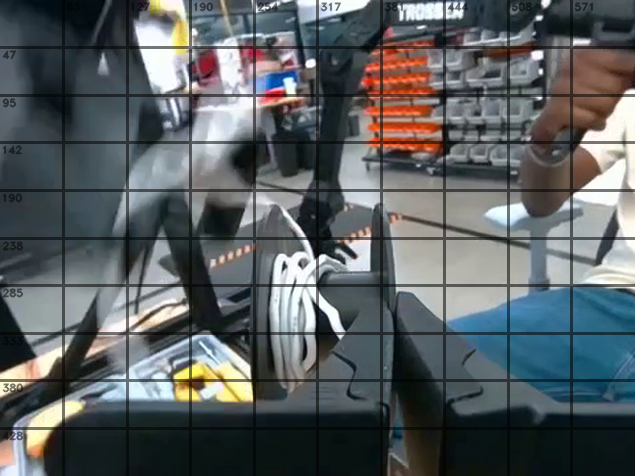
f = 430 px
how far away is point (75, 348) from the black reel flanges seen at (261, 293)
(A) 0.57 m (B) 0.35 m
(A)

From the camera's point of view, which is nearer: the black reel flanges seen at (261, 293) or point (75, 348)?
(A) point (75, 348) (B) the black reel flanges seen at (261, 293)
(B)

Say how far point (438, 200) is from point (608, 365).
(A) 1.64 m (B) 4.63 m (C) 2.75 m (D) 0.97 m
(C)

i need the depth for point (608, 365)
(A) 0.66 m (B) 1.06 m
(A)

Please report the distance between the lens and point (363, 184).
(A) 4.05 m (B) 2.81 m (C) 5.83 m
(A)

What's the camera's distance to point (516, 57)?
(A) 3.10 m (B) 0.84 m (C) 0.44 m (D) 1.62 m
(A)

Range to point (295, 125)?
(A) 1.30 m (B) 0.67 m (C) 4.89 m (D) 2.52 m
(C)

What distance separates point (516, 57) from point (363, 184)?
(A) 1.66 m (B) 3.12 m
(A)

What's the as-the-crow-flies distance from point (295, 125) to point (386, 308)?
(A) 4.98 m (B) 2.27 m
(A)

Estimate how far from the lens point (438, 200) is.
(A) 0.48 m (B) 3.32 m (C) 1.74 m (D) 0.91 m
(B)

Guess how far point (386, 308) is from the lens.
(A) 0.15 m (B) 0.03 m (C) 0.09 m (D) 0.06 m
(C)

